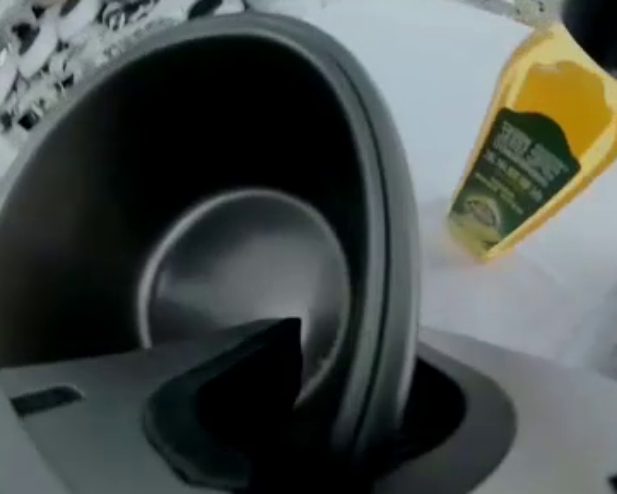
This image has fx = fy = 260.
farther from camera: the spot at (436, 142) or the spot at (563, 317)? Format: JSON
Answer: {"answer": "spot at (436, 142)"}
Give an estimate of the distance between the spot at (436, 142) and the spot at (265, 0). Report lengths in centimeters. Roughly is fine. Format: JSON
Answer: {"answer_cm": 111}
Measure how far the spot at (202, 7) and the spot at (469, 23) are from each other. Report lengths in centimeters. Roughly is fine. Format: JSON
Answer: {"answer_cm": 113}
